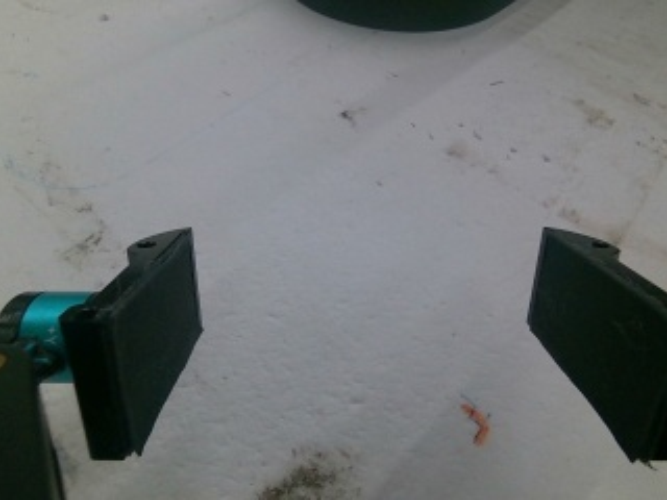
| depth reading for the foam mat located at (353, 209) (millimetres) | 175 |
| depth reading for the spot at pixel (163, 205) (millimetres) | 172 |
| depth reading for the spot at pixel (559, 376) (millimetres) | 139 |
| depth reading for the spot at pixel (203, 457) (millimetres) | 121 |
| depth reading for the spot at pixel (407, 190) (millimetres) | 182 |
| depth reading for the spot at pixel (442, 148) (millimetres) | 198 |
| distance from the spot at pixel (203, 457) to the foam mat located at (353, 209) (millimetres) | 99 |
| distance camera to the spot at pixel (413, 440) (millimetres) | 126 |
